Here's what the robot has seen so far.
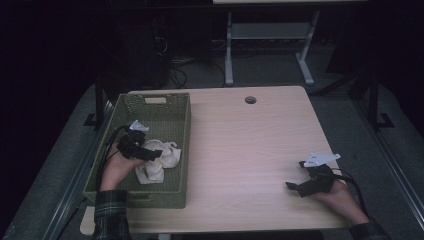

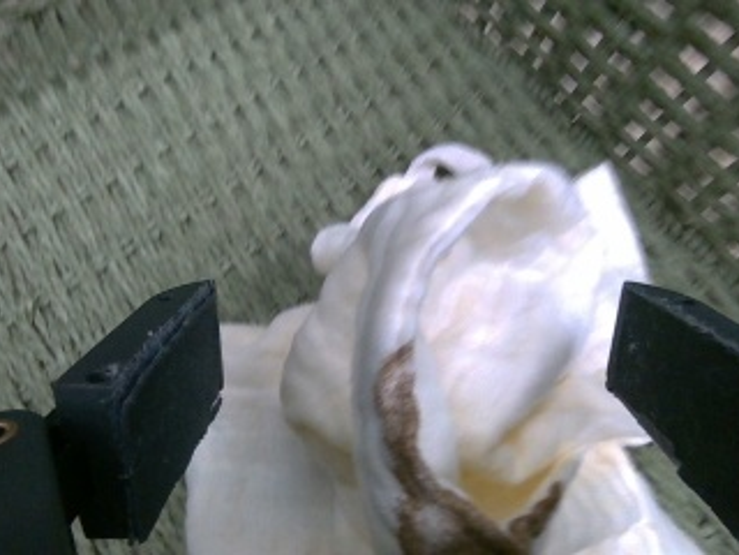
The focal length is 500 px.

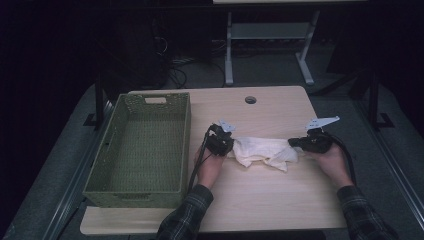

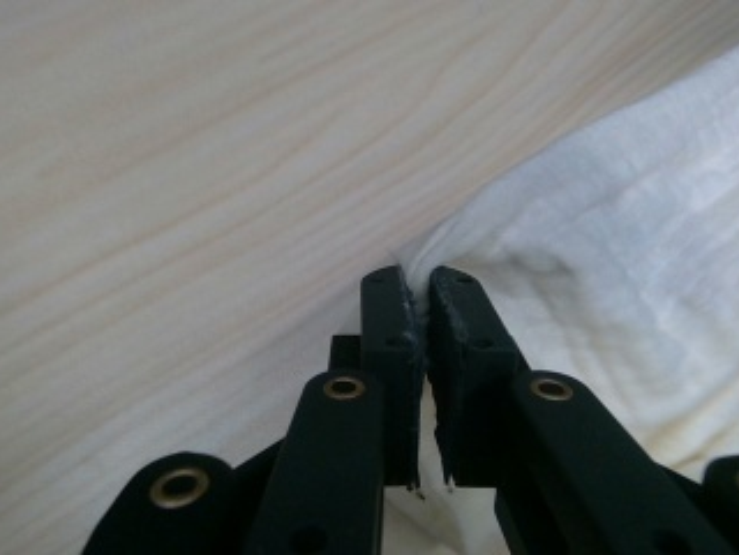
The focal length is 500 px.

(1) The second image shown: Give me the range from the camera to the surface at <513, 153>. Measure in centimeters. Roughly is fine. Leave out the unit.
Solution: 18
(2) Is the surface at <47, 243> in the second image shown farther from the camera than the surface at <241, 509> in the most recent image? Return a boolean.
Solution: True
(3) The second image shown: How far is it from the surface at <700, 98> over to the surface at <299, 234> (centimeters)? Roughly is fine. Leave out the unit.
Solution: 13
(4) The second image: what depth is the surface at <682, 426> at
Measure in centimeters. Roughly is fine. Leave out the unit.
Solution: 8
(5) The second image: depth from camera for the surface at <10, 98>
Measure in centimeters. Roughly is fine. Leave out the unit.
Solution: 20
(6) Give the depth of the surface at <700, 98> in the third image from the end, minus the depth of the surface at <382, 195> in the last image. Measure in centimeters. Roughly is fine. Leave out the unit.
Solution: -4
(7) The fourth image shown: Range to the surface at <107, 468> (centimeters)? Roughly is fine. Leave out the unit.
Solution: 14
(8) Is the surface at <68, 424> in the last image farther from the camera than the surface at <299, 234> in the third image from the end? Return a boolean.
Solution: False
